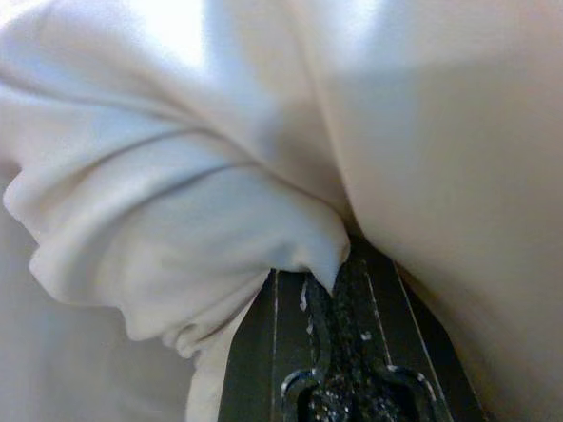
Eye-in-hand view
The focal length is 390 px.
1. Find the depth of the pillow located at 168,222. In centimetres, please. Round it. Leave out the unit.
8
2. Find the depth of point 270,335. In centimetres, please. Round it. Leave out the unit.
6
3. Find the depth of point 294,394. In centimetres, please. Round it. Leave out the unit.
6
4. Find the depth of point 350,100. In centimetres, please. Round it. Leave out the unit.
6
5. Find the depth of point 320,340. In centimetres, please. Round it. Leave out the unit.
6
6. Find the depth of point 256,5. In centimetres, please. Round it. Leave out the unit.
6
